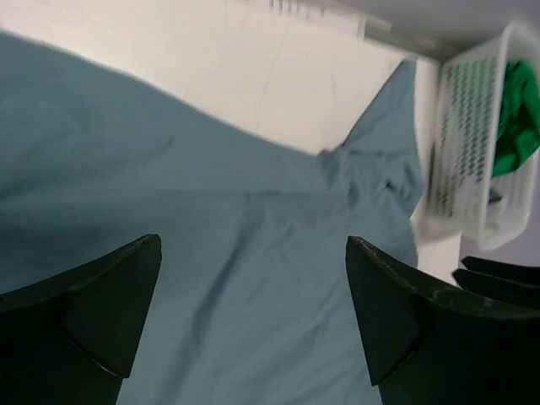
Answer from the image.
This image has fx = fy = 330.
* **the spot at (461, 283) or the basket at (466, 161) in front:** The spot at (461, 283)
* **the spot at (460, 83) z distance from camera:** 52.6cm
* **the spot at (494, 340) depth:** 5.2cm
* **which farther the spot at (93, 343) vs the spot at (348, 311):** The spot at (348, 311)
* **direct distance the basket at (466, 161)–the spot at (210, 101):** 43.1cm
